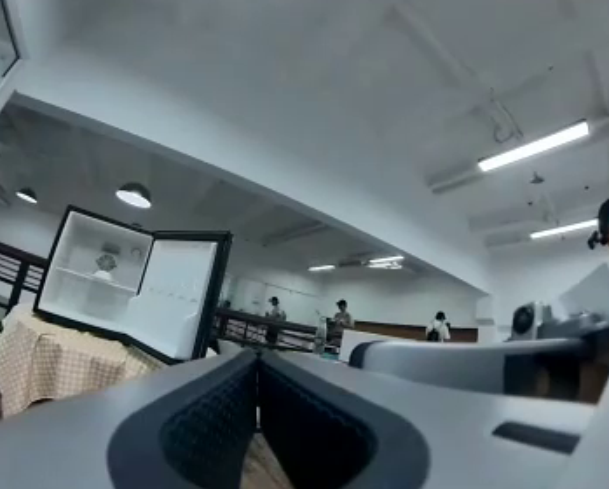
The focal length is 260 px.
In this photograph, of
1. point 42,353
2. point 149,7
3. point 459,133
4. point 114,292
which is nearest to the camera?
point 42,353

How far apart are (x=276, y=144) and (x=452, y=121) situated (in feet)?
7.884

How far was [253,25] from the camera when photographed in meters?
2.190

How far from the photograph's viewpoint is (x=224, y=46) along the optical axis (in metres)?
2.366

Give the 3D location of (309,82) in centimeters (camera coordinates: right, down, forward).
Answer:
(12.4, -192.3, 286.7)

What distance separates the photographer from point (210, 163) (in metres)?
2.120

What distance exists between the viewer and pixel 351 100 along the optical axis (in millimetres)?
3078

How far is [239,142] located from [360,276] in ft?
14.857

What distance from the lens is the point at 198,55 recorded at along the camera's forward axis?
2.217 metres

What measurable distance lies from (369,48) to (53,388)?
138.90 inches

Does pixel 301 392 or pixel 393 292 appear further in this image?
pixel 393 292

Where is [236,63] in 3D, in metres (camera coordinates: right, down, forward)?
(-0.681, -2.002, 2.466)

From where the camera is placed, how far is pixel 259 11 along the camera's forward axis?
81.11 inches

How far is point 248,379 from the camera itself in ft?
0.322

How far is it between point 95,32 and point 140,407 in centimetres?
322.5

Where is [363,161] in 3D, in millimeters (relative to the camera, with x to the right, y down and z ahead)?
(807, -1085, 3439)

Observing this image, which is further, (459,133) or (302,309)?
(302,309)

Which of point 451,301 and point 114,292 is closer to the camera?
point 114,292

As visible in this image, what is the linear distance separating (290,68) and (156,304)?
2.942m

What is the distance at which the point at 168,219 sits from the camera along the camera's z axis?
452.4 cm

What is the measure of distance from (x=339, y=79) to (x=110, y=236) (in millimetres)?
2952

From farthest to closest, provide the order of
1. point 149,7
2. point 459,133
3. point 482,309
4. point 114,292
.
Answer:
point 482,309 > point 459,133 > point 149,7 > point 114,292

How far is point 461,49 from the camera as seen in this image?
2.298 metres
